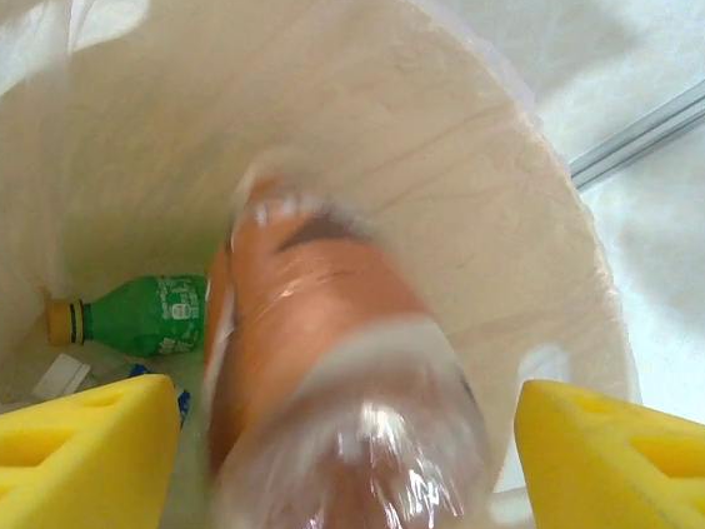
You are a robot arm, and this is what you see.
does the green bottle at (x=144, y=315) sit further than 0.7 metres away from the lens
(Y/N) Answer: N
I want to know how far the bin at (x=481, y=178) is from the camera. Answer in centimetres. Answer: 27.0 centimetres
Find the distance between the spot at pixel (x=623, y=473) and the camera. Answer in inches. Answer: 2.4 inches
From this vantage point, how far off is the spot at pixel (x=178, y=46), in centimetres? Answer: 21.4 centimetres
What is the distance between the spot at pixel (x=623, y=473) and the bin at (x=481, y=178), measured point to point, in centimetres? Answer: 22.4 centimetres
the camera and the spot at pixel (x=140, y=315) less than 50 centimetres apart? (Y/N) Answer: Y
